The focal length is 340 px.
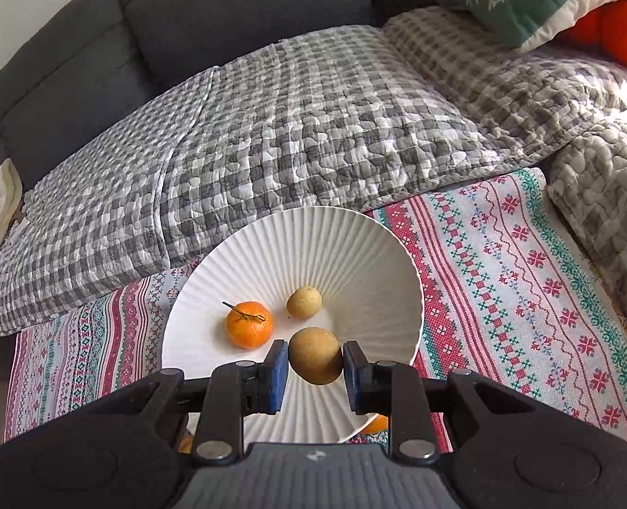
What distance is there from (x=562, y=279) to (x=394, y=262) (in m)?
0.138

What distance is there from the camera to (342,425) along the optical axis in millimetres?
183

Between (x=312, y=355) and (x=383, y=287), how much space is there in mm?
122

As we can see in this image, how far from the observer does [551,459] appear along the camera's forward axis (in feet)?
0.141

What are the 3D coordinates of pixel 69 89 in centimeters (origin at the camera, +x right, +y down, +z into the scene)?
(-65.6, -45.3, 67.5)

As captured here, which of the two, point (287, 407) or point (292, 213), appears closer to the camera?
point (287, 407)

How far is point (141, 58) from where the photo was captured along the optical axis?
2.239ft

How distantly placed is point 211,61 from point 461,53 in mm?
528

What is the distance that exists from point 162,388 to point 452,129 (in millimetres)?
319

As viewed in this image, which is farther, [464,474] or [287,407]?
[287,407]

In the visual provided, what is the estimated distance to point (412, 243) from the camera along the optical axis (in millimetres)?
274

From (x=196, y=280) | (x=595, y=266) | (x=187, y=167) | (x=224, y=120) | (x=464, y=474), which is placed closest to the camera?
(x=464, y=474)

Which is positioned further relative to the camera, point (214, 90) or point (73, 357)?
point (214, 90)

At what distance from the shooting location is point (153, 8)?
0.584m

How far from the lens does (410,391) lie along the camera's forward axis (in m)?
0.079

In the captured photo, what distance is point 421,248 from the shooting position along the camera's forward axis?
273 mm

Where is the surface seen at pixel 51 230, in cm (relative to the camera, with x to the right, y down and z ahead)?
(-42.8, -4.4, 44.2)

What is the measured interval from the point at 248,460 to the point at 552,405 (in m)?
0.215

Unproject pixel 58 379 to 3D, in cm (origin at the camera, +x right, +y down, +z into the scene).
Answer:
(-33.4, 15.9, 33.7)

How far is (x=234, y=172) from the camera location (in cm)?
35.2

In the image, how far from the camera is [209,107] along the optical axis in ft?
1.726

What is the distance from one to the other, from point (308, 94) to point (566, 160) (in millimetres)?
306

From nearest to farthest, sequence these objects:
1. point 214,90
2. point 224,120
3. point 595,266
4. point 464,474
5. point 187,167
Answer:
point 464,474 < point 595,266 < point 187,167 < point 224,120 < point 214,90
